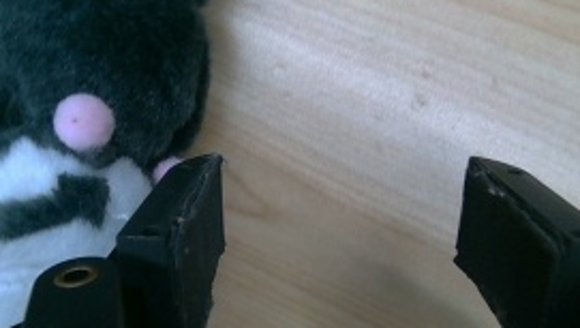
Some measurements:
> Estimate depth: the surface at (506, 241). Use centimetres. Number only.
8.1
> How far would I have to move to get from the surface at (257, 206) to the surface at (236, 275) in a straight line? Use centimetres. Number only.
1.9
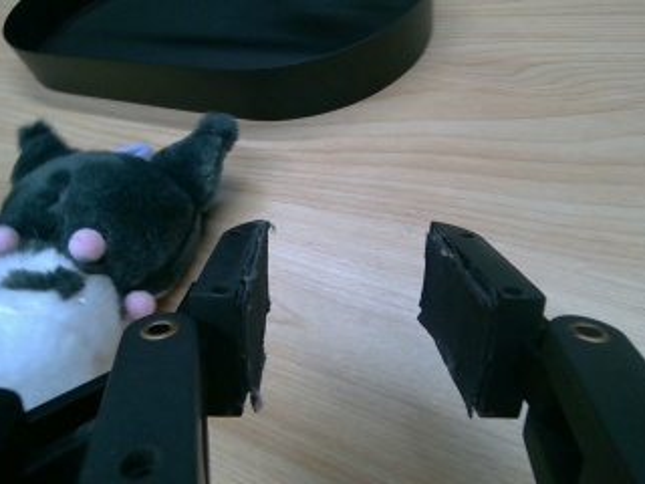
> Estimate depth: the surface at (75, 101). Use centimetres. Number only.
27.1
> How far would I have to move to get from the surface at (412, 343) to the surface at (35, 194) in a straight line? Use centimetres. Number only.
13.7
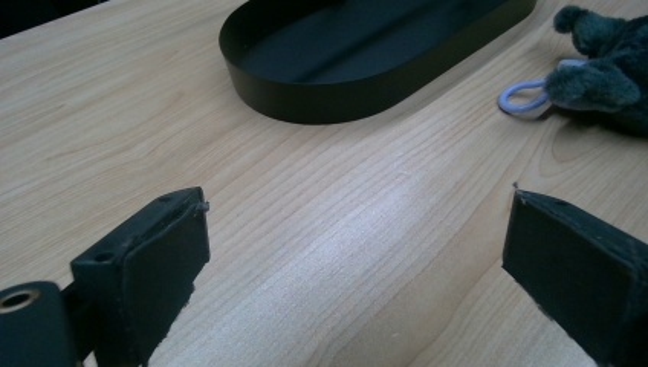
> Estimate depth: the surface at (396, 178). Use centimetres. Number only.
18.3
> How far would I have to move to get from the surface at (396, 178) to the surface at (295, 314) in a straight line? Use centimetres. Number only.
8.8
